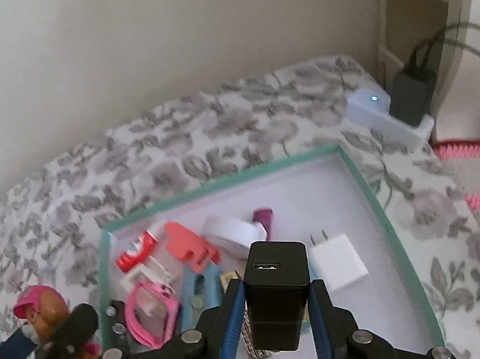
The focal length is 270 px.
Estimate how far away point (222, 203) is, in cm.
28.9
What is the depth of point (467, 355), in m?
0.167
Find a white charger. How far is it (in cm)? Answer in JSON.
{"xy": [334, 260], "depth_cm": 20.9}
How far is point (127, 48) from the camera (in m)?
0.361
